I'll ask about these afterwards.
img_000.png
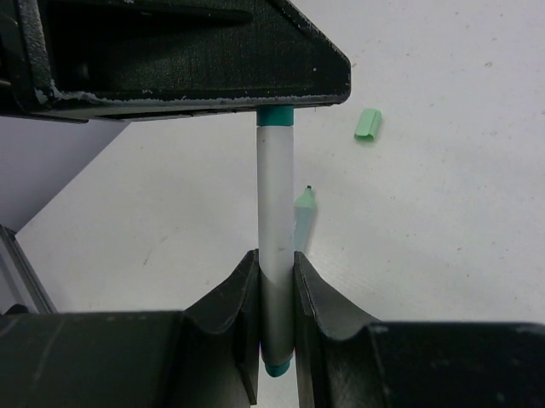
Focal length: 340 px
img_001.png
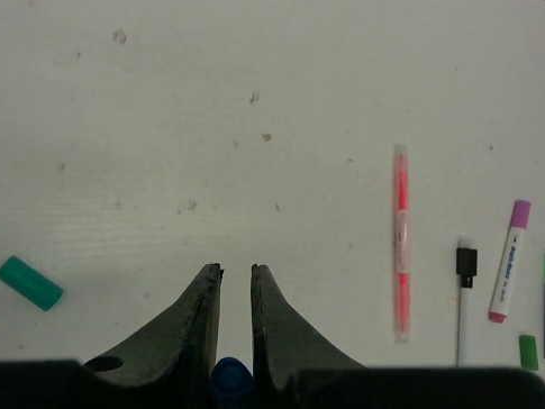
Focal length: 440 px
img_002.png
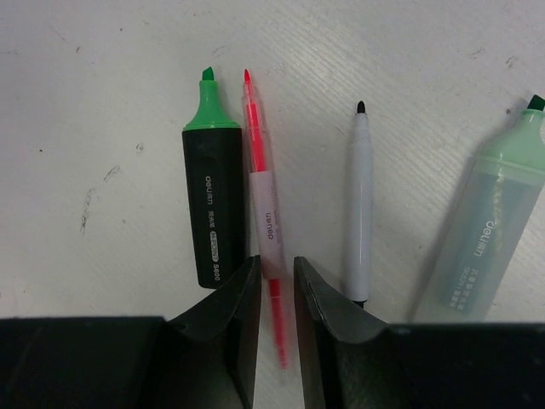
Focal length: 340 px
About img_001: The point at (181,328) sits 90 mm from the camera.
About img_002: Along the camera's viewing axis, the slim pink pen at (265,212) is 151 mm out.
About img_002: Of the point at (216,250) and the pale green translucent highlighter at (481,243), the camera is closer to the pale green translucent highlighter at (481,243).
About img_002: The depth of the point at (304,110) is 147 mm.
